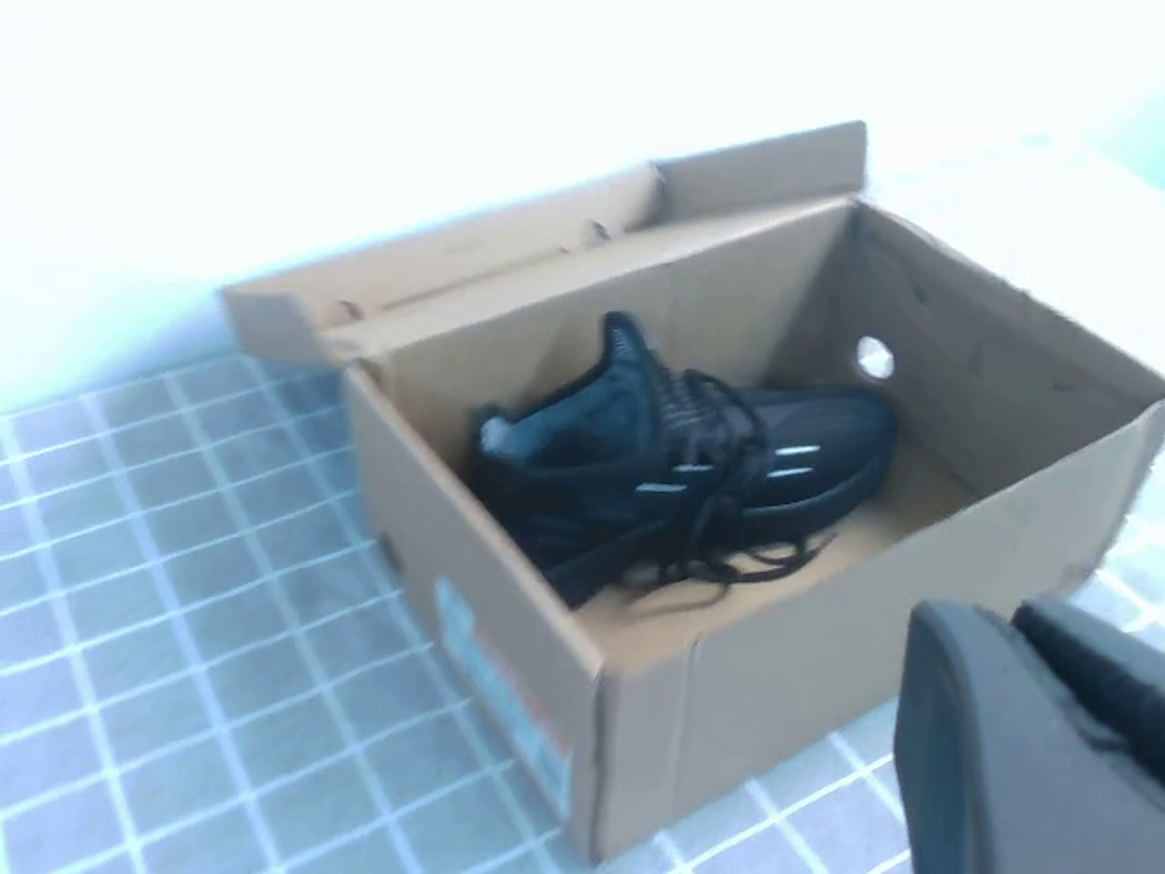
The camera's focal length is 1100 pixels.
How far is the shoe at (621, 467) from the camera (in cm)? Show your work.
Physical size ≈ 18.8 cm
Opposite edges: (477, 422), (821, 530)
Apparent size = √((821 − 477)² + (530 − 422)²) = 361 px
Distance = focal length × physical size / apparent size = 1100 × 18.8 / 361 = 57.3 cm
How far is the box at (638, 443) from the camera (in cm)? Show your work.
Physical size ≈ 32.6 cm
Opposite edges: (403, 585), (958, 253)
Apparent size = √((958 − 403)² + (585 − 253)²) = 647 px
Distance = focal length × physical size / apparent size = 1100 × 32.6 / 647 = 55.4 cm
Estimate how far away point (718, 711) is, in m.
0.426
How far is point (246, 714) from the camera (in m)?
0.516
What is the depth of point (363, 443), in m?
0.526
